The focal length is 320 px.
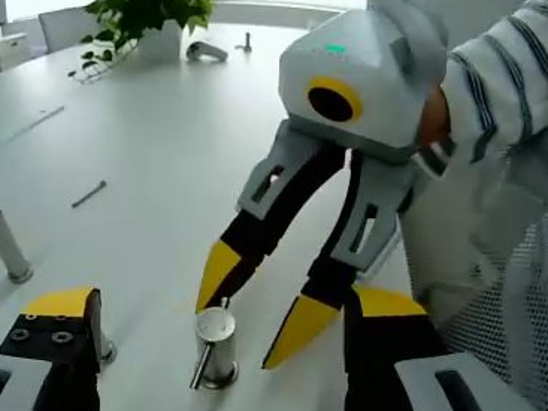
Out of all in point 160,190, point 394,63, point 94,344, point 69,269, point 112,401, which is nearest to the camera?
point 94,344

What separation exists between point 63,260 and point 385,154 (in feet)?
0.838

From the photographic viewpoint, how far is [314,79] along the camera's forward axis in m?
0.129

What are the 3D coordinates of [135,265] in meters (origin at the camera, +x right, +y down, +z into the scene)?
(-0.110, 0.052, 0.237)

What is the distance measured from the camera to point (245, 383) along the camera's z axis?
0.176m

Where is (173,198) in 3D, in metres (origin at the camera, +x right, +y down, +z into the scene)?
(-0.102, -0.006, 0.314)

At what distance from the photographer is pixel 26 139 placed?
14.76 inches

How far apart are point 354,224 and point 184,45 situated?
3.669ft

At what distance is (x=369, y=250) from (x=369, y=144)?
53 mm

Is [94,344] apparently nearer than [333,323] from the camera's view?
Yes

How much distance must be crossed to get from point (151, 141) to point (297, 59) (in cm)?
33.4

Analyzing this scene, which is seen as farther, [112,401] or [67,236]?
[67,236]

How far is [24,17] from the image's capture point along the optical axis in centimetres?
242.0

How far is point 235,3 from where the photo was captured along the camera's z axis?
2.100 m

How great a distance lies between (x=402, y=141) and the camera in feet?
0.458

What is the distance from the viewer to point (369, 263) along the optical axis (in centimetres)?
15.4

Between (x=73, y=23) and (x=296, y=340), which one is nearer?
(x=296, y=340)

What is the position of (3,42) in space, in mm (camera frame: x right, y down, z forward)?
(-2519, -1462, 1850)

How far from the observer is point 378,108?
0.127 m

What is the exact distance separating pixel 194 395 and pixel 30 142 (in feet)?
1.423

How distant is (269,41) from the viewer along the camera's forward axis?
4.028 ft

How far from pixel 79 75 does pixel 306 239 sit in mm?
765

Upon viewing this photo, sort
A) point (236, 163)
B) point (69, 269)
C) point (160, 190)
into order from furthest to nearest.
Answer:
point (236, 163)
point (160, 190)
point (69, 269)
